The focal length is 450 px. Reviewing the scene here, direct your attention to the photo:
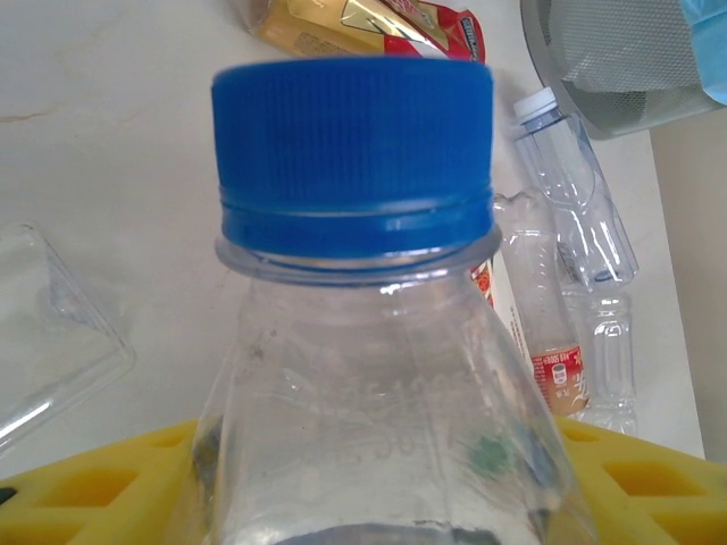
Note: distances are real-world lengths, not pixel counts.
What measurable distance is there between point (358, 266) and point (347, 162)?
0.020 m

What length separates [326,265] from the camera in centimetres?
8.6

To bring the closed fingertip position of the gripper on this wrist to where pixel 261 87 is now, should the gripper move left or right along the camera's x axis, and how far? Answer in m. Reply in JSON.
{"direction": "left", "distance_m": 0.019}

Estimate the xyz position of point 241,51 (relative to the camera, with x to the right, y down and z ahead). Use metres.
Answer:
(-0.071, -0.128, 0.258)

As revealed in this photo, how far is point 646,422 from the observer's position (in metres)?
0.478

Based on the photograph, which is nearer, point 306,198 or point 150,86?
point 306,198

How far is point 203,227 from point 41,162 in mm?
75

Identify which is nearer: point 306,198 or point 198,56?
point 306,198

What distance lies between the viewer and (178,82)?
237 mm

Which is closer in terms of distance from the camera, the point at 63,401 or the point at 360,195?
the point at 360,195

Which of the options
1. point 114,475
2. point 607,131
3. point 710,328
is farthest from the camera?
point 710,328

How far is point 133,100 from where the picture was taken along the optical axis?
223 mm

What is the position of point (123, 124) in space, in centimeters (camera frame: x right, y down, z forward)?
(-11.9, -7.3, 21.9)

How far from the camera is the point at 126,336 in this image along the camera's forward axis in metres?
0.210

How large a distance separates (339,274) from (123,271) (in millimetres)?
167

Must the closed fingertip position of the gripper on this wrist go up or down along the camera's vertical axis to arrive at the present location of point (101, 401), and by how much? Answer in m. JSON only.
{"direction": "down", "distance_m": 0.024}

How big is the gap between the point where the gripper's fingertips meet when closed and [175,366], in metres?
0.160

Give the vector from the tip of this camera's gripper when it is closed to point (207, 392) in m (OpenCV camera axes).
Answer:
(-0.082, 0.027, 0.135)

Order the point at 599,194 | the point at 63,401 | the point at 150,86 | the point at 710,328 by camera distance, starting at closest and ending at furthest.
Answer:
the point at 63,401 → the point at 150,86 → the point at 599,194 → the point at 710,328

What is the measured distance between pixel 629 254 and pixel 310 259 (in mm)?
388

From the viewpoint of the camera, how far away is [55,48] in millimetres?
206

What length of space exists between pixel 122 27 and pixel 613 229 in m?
0.381

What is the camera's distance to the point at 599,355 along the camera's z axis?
339 mm

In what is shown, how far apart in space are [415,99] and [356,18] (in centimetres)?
19.1

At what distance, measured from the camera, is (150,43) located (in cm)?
23.0

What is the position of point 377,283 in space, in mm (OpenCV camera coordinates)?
(3, 2, 89)

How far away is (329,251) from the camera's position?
8.4 centimetres
